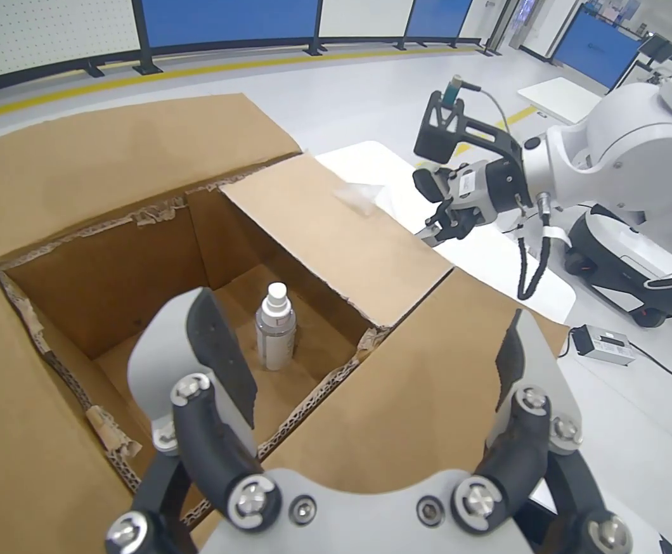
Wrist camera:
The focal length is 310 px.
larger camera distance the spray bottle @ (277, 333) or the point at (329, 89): the point at (329, 89)
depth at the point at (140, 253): 30.5 centimetres
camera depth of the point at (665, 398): 111.6 centimetres
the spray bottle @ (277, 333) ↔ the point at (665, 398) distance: 182.2 centimetres
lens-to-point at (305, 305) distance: 42.5 centimetres
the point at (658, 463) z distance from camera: 93.0 centimetres
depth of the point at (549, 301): 52.8 centimetres
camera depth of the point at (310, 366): 37.1 centimetres
